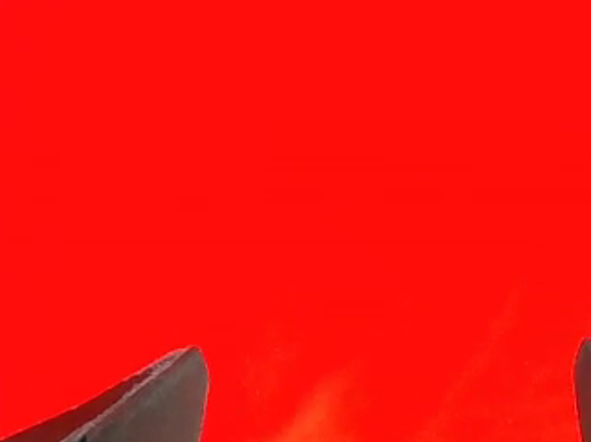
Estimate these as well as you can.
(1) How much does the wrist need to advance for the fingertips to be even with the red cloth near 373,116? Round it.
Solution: Still 23 centimetres.
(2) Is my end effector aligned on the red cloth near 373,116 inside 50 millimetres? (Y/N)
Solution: N.
